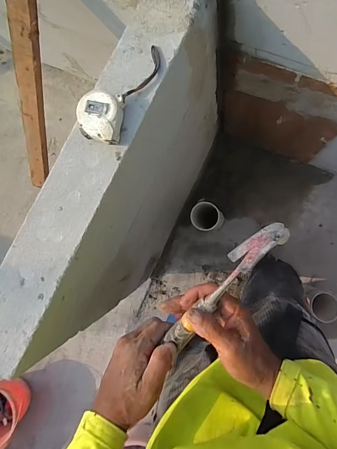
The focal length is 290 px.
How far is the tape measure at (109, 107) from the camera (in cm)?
44.3
